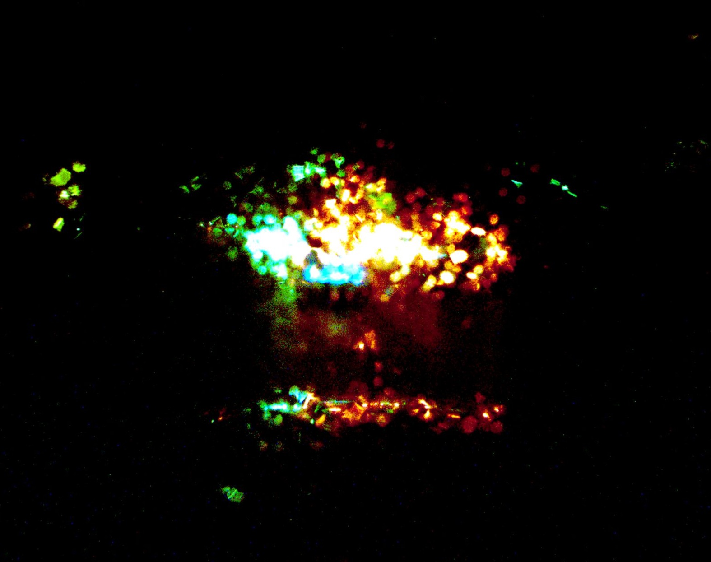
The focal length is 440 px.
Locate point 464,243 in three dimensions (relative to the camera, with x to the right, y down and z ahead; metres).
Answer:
(2.72, -0.93, 10.84)

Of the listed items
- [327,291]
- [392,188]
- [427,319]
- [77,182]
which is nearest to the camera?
[427,319]

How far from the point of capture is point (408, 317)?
7850 mm

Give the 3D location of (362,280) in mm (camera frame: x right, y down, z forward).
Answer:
(167, -11, 9775)

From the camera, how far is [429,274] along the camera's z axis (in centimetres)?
1092

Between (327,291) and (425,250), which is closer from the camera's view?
(327,291)

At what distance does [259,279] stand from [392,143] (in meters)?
43.3

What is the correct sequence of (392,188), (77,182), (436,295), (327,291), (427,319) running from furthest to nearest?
(392,188), (77,182), (436,295), (327,291), (427,319)

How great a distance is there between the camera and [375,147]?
53.4m

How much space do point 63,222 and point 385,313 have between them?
145 ft

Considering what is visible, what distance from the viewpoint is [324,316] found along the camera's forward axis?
7894mm

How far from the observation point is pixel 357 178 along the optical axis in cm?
5453

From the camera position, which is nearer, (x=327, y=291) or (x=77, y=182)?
(x=327, y=291)

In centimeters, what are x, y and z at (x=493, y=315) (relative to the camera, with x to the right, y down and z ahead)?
(241, 58, 781)

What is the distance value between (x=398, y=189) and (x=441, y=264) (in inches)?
1781

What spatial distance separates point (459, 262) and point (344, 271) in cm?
302

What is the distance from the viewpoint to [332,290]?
31.8ft

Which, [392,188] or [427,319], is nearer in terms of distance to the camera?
[427,319]

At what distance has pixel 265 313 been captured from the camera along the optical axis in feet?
27.0

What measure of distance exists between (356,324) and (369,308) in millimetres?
460

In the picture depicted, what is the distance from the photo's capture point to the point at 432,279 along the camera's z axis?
10.9 meters

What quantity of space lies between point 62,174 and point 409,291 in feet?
70.4

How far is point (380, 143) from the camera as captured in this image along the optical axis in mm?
53266
